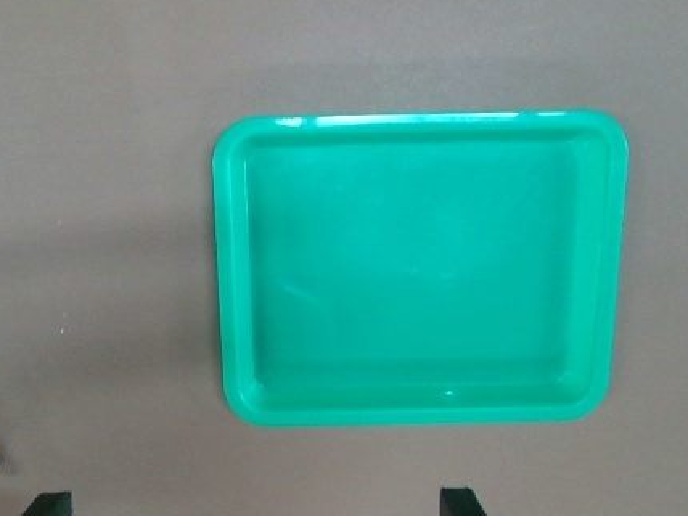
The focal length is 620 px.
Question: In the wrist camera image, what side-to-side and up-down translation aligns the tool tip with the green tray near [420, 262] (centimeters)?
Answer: Right 11.9 cm, up 2.6 cm

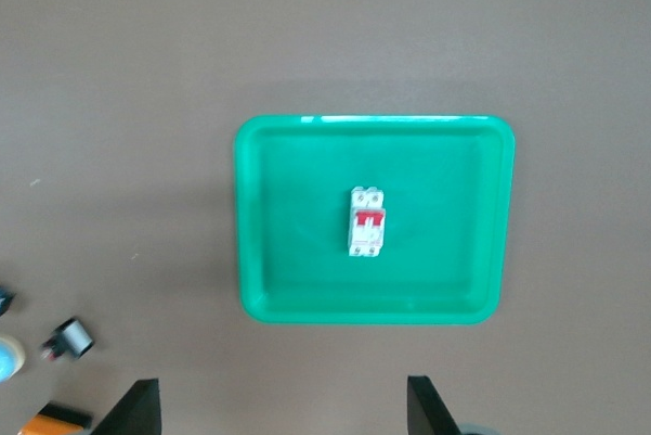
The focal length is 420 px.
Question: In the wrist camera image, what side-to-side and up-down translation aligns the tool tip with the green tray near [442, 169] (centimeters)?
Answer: Right 17.7 cm, up 9.5 cm

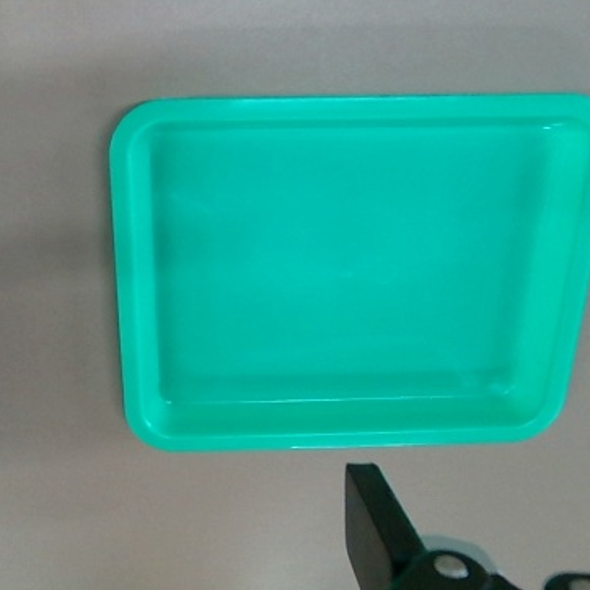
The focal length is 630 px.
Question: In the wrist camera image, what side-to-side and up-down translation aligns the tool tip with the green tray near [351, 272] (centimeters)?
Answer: Right 12.3 cm, up 0.6 cm

